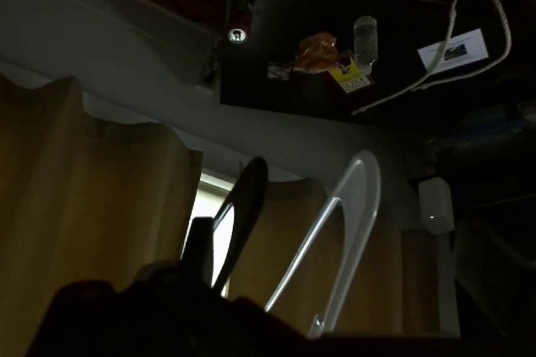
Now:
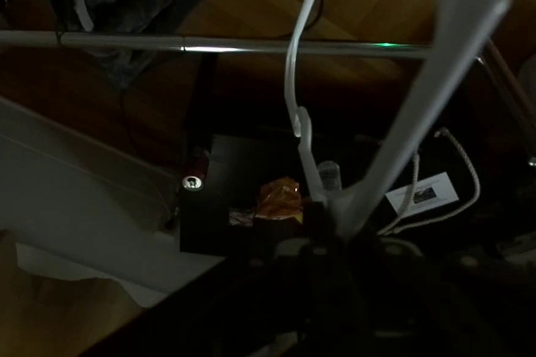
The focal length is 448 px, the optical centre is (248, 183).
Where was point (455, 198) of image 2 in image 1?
[485, 55]
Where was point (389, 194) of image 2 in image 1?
[421, 50]
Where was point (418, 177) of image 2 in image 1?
[452, 33]
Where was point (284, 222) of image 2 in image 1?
[319, 76]
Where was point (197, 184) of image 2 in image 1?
[242, 37]
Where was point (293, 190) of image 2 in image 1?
[330, 45]
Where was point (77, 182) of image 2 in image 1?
[122, 36]
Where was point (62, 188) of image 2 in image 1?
[109, 41]
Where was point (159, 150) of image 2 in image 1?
[196, 4]
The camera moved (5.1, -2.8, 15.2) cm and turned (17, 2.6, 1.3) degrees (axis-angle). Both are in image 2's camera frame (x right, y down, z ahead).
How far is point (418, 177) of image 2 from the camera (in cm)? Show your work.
In image 1: (452, 33)
Lens distortion: small
Without the rotation = (452, 33) rotated by (-17, -2.6, -1.3) degrees = (416, 169)
Parallax in y = 169 - 177 = -8 px, too small to triangulate
Depth by eye: about 125.8 cm
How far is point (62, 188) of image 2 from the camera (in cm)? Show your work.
In image 1: (109, 41)
Lens distortion: small
Without the rotation = (109, 41) rotated by (-17, -2.6, -1.3) degrees = (92, 181)
Parallax in x = 92 - 62 = 30 px
Pixels from centre = 92 - 248 = -156 px
Depth = (focal length * move right - pixels from centre * move ahead) / parallax = (448 * 5.1 - (-156) * 15.2) / 30 = (2284.8 - (-2371.2)) / 30 = 4656 / 30 = 155.2 cm
